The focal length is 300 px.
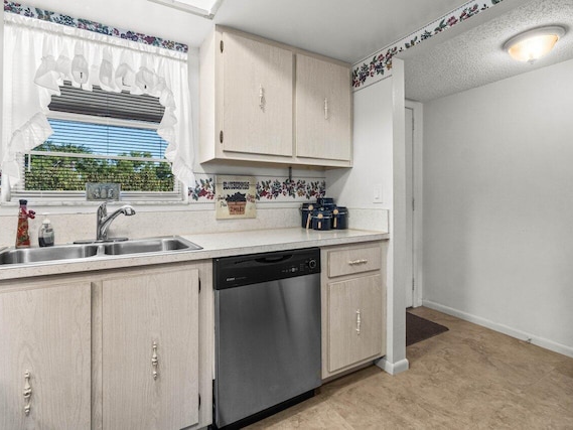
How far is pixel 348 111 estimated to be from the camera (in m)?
2.33

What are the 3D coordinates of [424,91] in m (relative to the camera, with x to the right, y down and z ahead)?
(1.33, -1.20, 2.98)

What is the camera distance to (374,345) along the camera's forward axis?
204cm

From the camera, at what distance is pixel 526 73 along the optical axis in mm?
2563

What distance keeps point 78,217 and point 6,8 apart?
115 centimetres

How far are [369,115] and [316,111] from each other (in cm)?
40

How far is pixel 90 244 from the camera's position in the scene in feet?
5.23

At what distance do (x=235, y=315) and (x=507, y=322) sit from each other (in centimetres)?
258

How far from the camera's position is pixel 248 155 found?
1915 mm

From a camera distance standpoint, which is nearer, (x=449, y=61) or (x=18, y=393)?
(x=18, y=393)

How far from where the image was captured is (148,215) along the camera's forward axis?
1.88m

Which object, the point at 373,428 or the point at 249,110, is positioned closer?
the point at 373,428

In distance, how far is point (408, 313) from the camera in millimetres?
3177

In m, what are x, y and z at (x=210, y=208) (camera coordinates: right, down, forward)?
(-0.54, -0.04, 2.12)

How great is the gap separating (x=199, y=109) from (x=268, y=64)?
0.55 m

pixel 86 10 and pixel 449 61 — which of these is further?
pixel 449 61

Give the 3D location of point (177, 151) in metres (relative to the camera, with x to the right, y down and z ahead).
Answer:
(-0.73, -0.42, 1.99)

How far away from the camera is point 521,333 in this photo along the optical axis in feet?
8.60

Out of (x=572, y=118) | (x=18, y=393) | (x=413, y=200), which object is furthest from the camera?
(x=413, y=200)

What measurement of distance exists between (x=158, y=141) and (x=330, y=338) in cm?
170

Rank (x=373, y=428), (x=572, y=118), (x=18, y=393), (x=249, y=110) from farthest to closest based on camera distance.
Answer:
(x=572, y=118) > (x=249, y=110) > (x=373, y=428) > (x=18, y=393)

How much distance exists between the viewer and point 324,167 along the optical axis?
97.9 inches

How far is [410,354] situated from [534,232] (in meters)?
1.45
